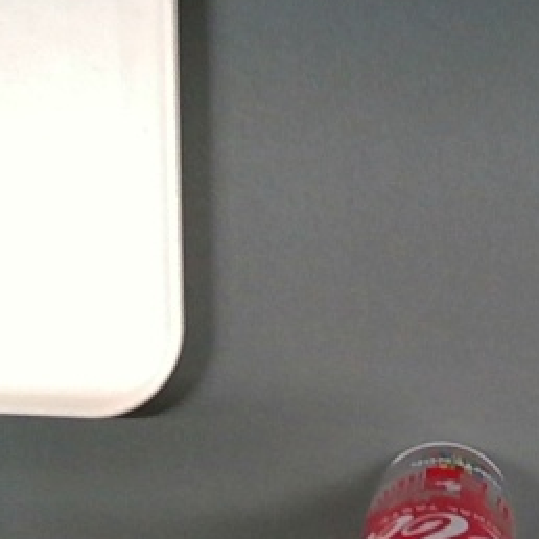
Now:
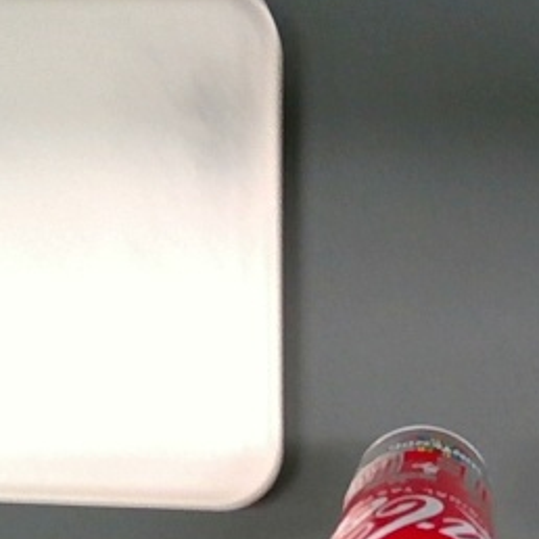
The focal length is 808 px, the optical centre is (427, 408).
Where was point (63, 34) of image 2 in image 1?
out of view
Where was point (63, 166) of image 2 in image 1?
out of view
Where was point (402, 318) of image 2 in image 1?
[366, 118]
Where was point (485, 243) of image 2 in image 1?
[494, 1]
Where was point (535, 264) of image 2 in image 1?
out of view
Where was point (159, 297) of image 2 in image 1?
out of view
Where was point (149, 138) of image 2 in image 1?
out of view
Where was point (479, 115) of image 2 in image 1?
out of view
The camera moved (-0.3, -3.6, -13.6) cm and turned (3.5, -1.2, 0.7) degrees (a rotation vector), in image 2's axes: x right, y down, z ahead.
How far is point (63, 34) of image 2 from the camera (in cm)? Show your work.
Same point in image 1: out of view, so can't triangulate
Depth by eye ~ 40.4 cm
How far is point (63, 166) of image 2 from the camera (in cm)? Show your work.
Same point in image 1: out of view, so can't triangulate
Depth by eye ~ 41.2 cm
